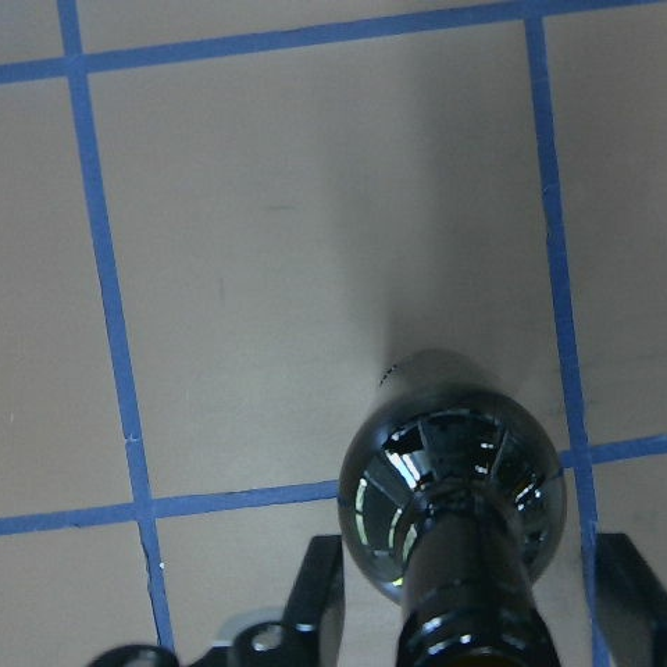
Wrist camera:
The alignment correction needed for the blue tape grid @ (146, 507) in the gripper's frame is 16.2 cm left and 5.8 cm down.
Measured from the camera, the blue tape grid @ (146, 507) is 35.4 cm away.
